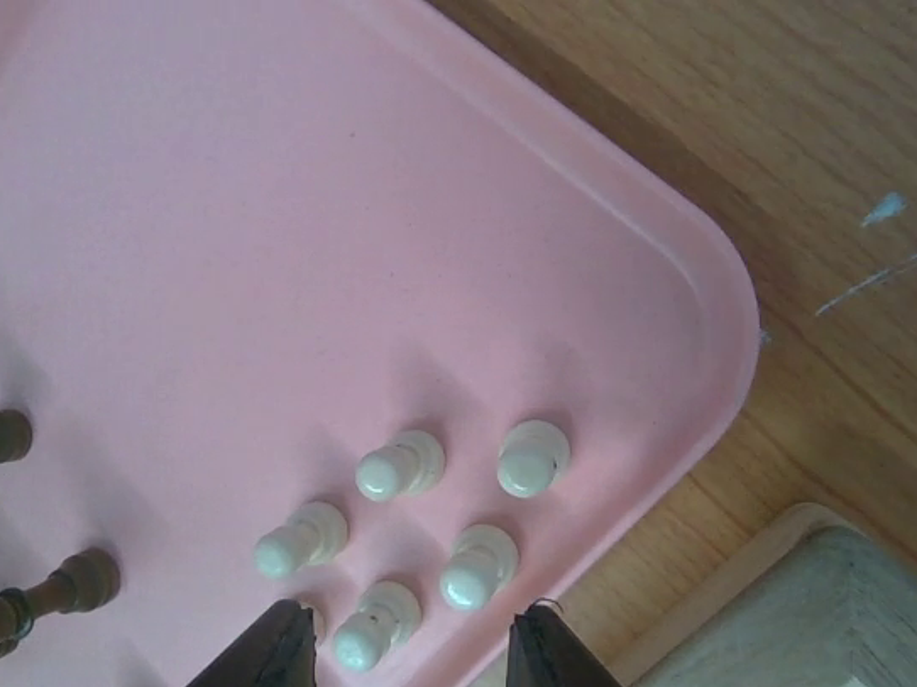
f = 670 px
### How far do I shift left or right to line up with the pink tray at 249,237?
a. 4.6 cm to the right
b. 4.6 cm to the left
b

### How deep is the pink tray at 249,237 relative to the fingertips, in the gripper's pointing direction?
a. 5.0 cm
b. 22.4 cm
c. 47.2 cm
d. 10.6 cm
d

### Operator here: in the gripper camera, should I jog up or down to aim at the pink tray at 249,237?
a. up
b. down
a

